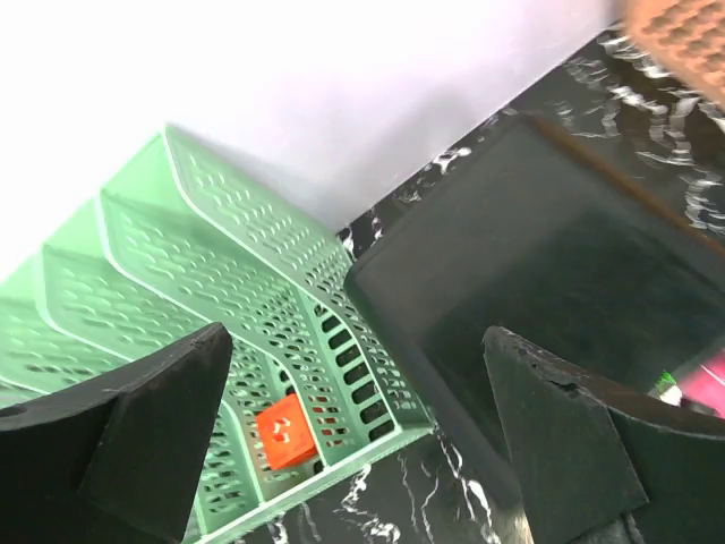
**Question:** How far is the spot at pixel <615, 447> from me, looking through this camera? (Unit: millimetres) Tell me briefly.
**Answer:** Somewhere near 73 mm.

**Question:** depth from camera for the spot at pixel <172, 365>
(Unit: millimetres) Tell me briefly.
**Answer:** The spot at pixel <172, 365> sits about 103 mm away.

**Question:** Depth to the spot at pixel <124, 303>, please. (Unit: millimetres) Tell me briefly.
**Answer:** Depth: 425 mm.

**Question:** I'd like the distance from the camera to the spot at pixel <199, 246>. (Unit: millimetres) Tell me briefly.
**Answer:** The camera is 439 mm from the spot at pixel <199, 246>.

